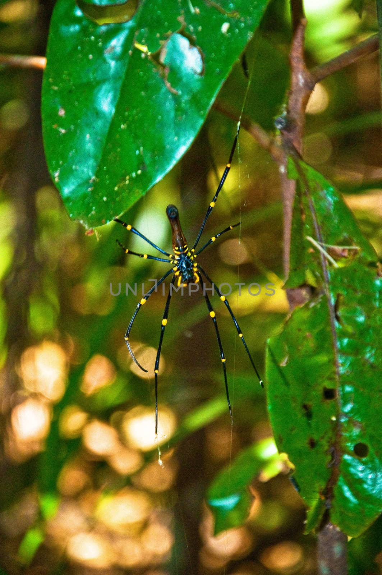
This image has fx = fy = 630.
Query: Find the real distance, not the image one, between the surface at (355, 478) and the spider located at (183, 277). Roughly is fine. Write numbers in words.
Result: Thirteen centimetres
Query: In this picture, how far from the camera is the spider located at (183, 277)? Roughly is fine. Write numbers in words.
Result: Thirty centimetres
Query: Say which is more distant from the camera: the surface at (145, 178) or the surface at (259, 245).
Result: The surface at (259, 245)
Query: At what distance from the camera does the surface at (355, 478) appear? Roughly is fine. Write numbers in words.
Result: Twenty centimetres
